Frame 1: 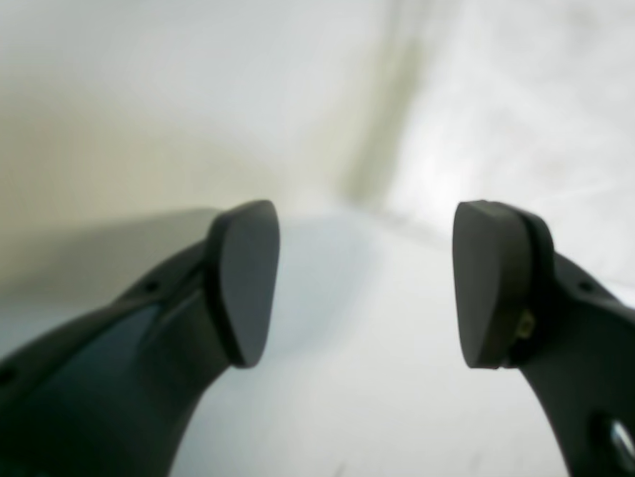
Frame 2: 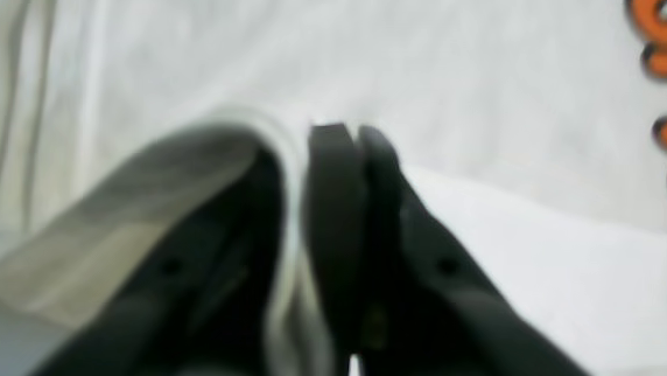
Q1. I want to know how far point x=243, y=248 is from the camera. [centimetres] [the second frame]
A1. 9.2

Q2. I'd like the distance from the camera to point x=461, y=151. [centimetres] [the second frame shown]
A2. 25.6

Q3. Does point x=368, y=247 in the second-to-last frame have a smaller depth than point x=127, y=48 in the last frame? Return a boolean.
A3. True

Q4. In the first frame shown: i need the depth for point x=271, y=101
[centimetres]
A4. 13.1

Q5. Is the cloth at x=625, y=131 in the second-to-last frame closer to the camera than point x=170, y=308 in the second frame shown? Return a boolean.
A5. False

